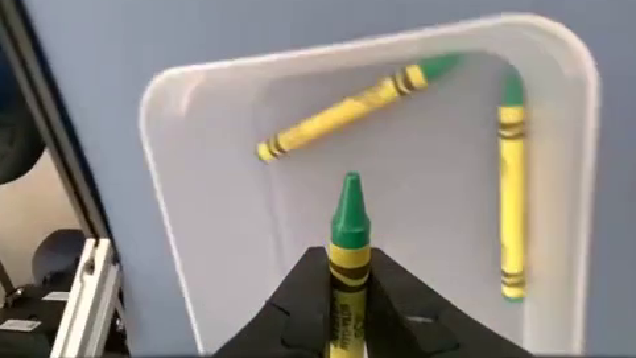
Tell me the distance between the camera and the spot at pixel x=34, y=307. -> 0.385m
From the camera, how far is the spot at pixel x=221, y=54? -> 0.192m
Please tell me the depth of the spot at pixel x=198, y=21 as seen from the camera. -> 0.190m
Of the spot at pixel x=318, y=219 and the spot at pixel x=87, y=346, which is a longer way from the camera? -> the spot at pixel x=87, y=346
So how far away from us is the spot at pixel x=425, y=136 in this picture? -> 0.173m
